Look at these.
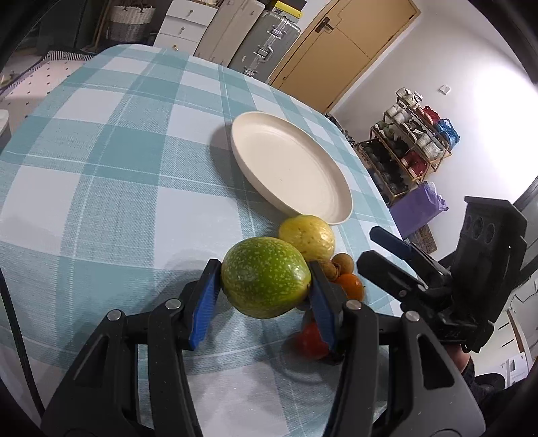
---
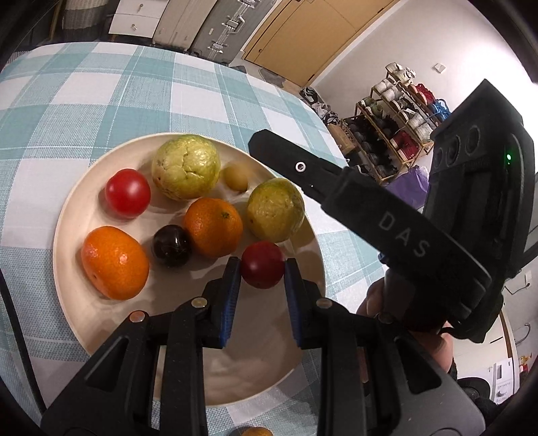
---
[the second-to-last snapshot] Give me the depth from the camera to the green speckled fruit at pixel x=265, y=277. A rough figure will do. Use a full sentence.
The green speckled fruit at pixel x=265, y=277 is at a depth of 0.10 m.
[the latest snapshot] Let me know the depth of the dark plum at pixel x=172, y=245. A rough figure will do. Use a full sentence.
The dark plum at pixel x=172, y=245 appears at a camera distance of 0.13 m.
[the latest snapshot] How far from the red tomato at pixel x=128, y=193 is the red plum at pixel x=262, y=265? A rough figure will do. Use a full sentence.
Taking depth into account, the red plum at pixel x=262, y=265 and the red tomato at pixel x=128, y=193 are 0.10 m apart.
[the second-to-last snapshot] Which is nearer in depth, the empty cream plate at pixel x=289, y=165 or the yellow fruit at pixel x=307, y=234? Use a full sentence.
Of the yellow fruit at pixel x=307, y=234 and the empty cream plate at pixel x=289, y=165, the one nearer the lens is the yellow fruit.
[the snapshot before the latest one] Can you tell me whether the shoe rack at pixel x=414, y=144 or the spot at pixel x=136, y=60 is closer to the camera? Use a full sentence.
Of the shoe rack at pixel x=414, y=144 and the spot at pixel x=136, y=60, the one in front from the camera's view is the spot at pixel x=136, y=60.
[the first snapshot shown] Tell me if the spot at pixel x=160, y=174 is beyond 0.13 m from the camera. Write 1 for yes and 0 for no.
1
